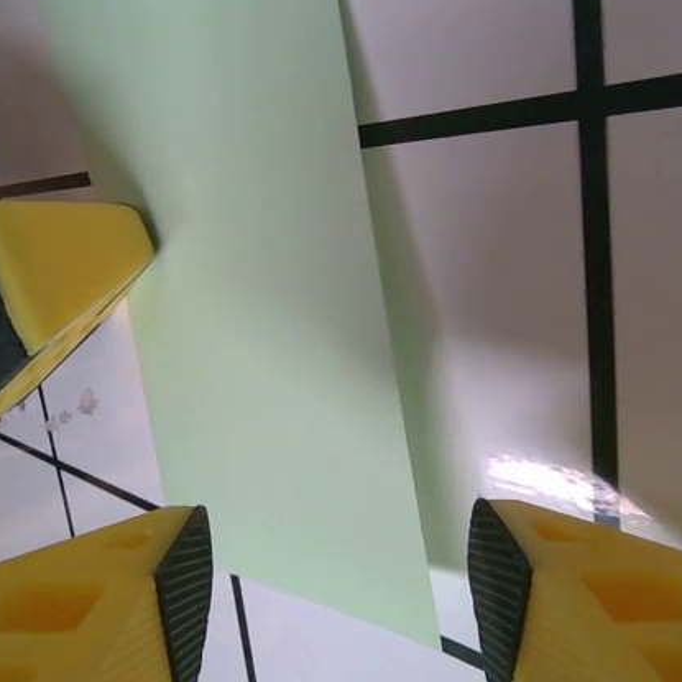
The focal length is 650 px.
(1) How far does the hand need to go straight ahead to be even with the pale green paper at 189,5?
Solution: Roughly 8.1 cm ahead of the tips.
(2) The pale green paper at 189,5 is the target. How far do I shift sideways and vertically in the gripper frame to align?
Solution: Move 3.1 cm to the left and 6.6 cm up.
